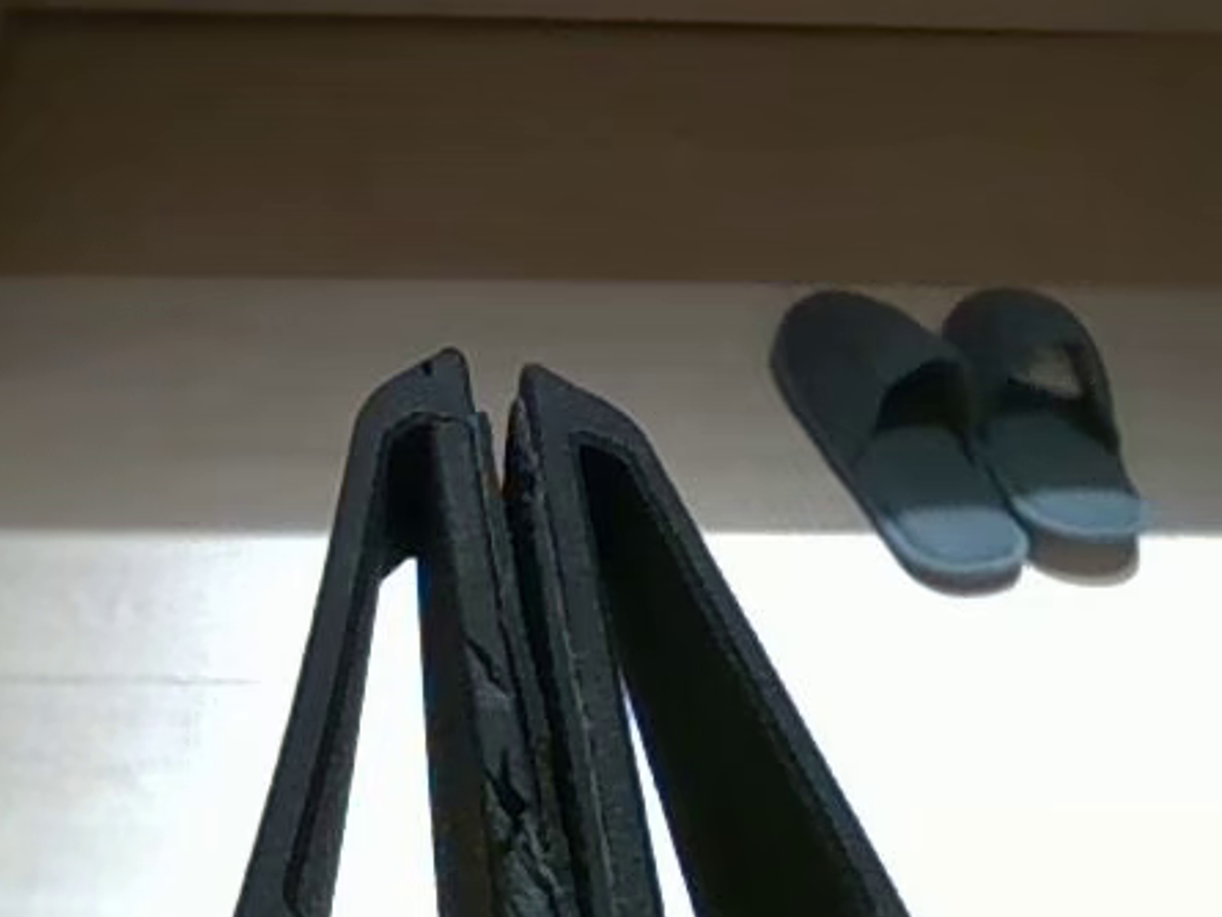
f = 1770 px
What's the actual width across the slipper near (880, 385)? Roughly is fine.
11 centimeters
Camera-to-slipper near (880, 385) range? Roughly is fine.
111 centimeters
